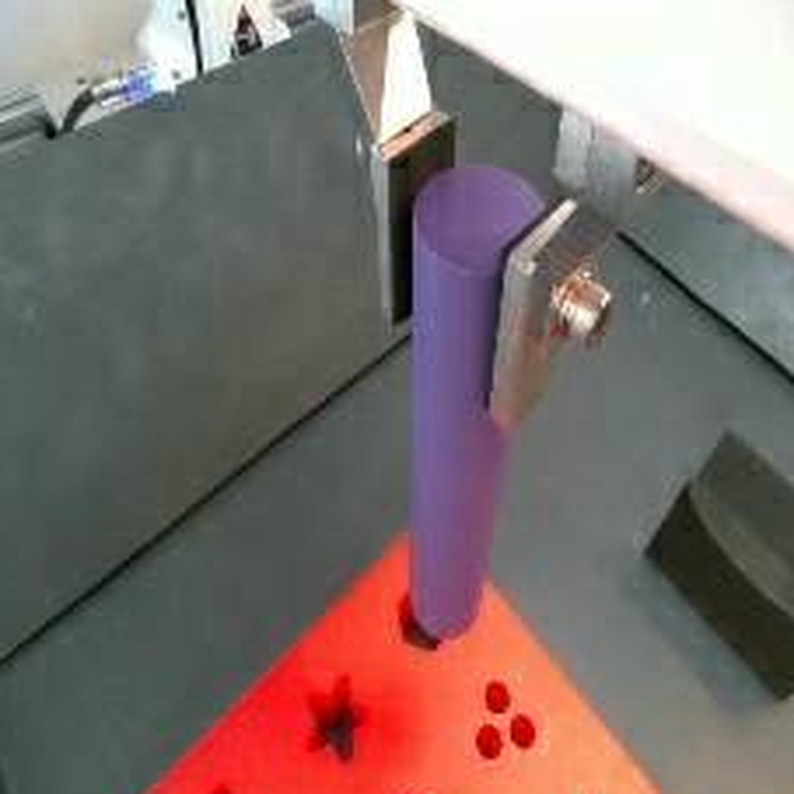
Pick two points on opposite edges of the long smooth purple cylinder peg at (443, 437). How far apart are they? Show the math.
Real span ~ 15.6 cm
Edge pixels: (416, 621), (485, 164)
Span in pixels = sqrt((485 - 416)**2 + (621 - 164)**2) = 462 px
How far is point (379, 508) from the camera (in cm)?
43.0
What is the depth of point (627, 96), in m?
0.07
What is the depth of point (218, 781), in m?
0.29
